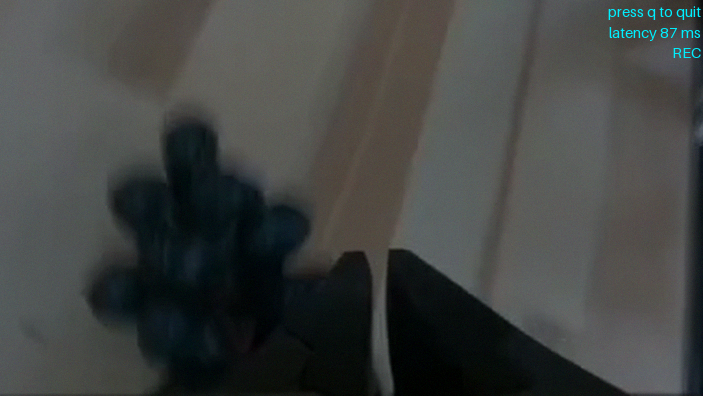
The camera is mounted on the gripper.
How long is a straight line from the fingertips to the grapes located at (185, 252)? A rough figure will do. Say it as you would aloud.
Six centimetres
